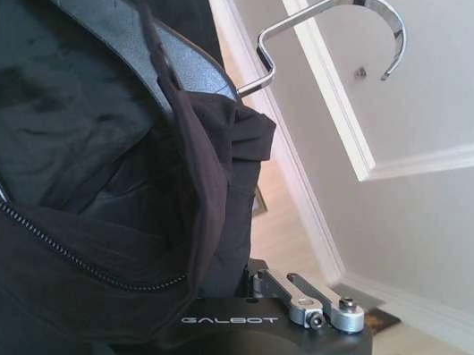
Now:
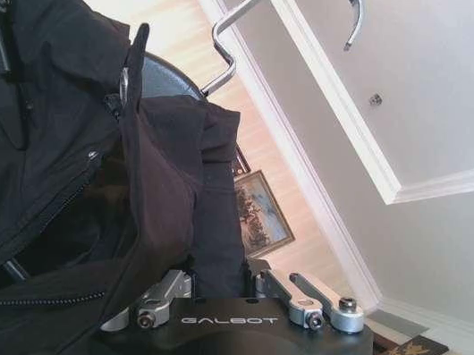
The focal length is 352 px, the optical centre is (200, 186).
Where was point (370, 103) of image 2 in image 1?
[354, 76]
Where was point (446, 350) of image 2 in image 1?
[398, 321]
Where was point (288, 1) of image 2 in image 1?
out of view
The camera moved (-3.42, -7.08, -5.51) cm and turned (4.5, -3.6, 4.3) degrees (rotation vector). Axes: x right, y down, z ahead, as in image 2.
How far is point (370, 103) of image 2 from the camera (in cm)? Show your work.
In image 1: (354, 76)
Lens distortion: small
Without the rotation = (354, 76) rotated by (-4.5, 3.6, -4.3) degrees = (369, 91)
Disparity in y = 91 - 103 = -12 px
Pixels from centre = 91 - 186 = -95 px
Depth = (focal length * move down - pixels from centre * move ahead) / disparity = (352 * (-7.08) - (-95) * (-5.51)) / (-12) = (-2492.16 - 523.45) / (-12) = -3015.61 / (-12) = 251.3 cm
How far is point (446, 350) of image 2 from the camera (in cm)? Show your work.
In image 1: (398, 321)
Lens distortion: small
Without the rotation = (398, 321) rotated by (-4.5, 3.6, -4.3) degrees = (447, 343)
Disparity in y = 343 - 350 = -7 px, too small to triangulate
Depth: about 236.1 cm
